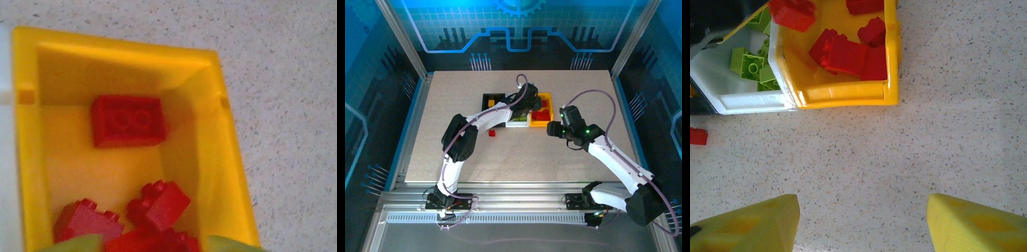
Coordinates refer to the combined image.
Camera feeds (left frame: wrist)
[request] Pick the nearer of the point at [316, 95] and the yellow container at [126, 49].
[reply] The yellow container at [126, 49].
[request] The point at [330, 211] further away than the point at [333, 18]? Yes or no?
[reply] No.
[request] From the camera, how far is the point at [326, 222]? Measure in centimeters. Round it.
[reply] ~32 cm.
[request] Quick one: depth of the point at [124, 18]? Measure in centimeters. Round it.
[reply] ~26 cm.
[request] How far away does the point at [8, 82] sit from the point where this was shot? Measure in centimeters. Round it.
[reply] ~13 cm.
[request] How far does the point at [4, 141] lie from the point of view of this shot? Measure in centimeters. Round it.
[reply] ~12 cm.
